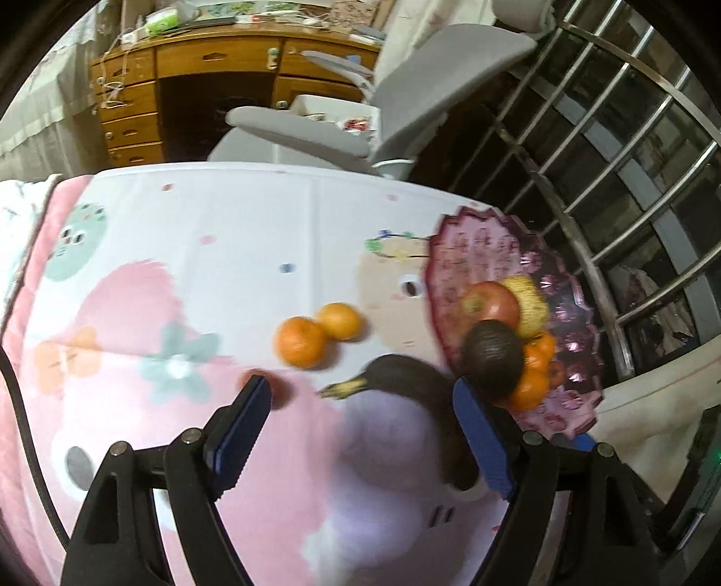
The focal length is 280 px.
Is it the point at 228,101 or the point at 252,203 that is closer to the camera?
the point at 252,203

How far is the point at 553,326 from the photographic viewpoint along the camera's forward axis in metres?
0.305

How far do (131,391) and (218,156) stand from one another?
623 mm

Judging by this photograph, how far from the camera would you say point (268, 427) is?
0.190 m

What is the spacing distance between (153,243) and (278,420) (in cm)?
21.7

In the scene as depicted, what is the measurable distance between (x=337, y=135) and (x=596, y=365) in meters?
0.485

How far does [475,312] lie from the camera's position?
0.790ft

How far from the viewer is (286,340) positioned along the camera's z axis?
0.648 feet

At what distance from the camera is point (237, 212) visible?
0.278m

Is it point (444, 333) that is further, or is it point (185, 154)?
point (185, 154)

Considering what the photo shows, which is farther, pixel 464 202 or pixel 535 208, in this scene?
pixel 535 208

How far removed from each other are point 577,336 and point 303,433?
342mm

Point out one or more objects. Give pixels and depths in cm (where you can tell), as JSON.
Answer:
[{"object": "wooden desk", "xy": [187, 79]}, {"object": "bowl", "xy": [498, 243], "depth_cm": 31.3}, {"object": "blackened banana", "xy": [406, 380], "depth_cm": 21.7}, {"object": "small red fruit", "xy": [281, 389], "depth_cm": 20.8}, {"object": "avocado", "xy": [493, 362], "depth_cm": 18.5}, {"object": "grey office chair", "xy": [406, 102], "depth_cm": 48.6}]

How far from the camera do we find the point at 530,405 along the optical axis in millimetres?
214

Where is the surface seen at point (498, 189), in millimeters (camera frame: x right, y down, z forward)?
(347, -266, 618)

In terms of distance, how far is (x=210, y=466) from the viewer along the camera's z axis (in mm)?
59

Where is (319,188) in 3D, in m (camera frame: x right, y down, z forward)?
(-0.050, -0.130, 0.329)

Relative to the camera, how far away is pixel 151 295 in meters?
0.208
